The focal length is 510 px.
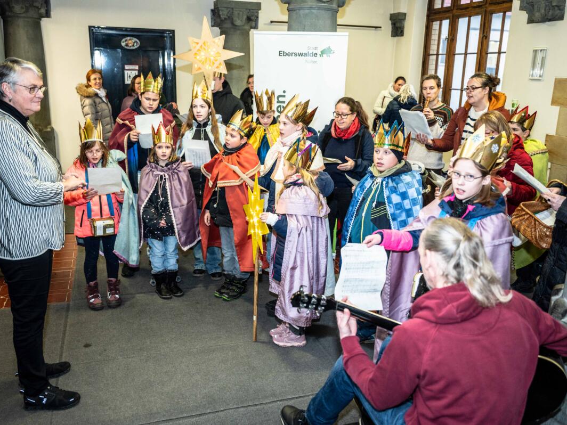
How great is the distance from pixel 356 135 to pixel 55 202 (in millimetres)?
2656

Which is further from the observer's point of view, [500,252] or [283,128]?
[283,128]

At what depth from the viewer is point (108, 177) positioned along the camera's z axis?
136 inches

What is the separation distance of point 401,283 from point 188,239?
1868mm

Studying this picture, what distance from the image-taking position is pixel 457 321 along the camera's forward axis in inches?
61.5

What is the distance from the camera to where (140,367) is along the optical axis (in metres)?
3.25

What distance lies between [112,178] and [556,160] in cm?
525

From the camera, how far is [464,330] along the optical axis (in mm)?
1561

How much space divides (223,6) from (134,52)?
1.71 metres

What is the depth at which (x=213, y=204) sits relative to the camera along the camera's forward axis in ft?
13.9

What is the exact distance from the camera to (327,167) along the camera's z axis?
14.7 feet

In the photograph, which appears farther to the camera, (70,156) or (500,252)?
(70,156)

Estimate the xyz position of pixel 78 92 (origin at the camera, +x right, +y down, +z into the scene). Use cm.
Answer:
(-281, -165, 692)

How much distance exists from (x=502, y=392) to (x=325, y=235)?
6.60 ft

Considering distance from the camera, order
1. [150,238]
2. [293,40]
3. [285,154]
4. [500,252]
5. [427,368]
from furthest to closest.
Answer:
[293,40], [150,238], [285,154], [500,252], [427,368]

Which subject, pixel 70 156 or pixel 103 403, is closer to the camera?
pixel 103 403

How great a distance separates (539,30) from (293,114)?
13.0 feet

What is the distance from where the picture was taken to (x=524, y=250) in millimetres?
4266

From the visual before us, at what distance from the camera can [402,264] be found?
3163mm

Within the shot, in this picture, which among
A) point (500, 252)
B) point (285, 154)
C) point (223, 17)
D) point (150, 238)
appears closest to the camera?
point (500, 252)

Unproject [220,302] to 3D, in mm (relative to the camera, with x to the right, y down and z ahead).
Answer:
(-521, 751, 4209)

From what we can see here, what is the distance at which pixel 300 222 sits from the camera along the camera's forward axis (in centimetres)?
337

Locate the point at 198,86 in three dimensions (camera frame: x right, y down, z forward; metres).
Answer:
(-0.75, -1.12, 4.48)
